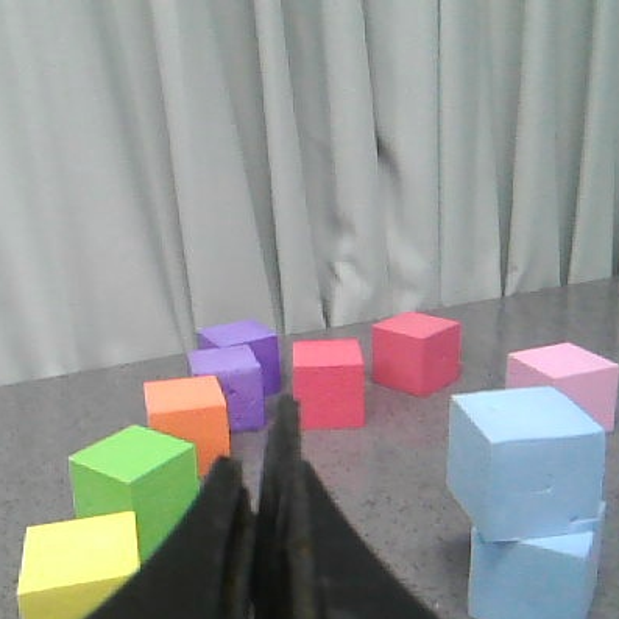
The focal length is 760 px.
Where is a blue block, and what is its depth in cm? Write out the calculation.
Pixel: (526, 451)
Edges: (448, 463), (604, 463)
Apparent size = 604 - 448 = 156 px
Physical size ≈ 8.2 cm
Distance from the camera = focal length · physical size / apparent size = 760 · 8.2 / 156 = 39.9 cm
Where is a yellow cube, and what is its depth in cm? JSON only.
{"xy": [75, 560], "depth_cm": 40.0}
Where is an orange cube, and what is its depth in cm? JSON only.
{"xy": [186, 409], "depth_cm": 57.3}
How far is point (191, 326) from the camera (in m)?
0.857
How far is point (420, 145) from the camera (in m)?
0.889
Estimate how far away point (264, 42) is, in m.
0.780
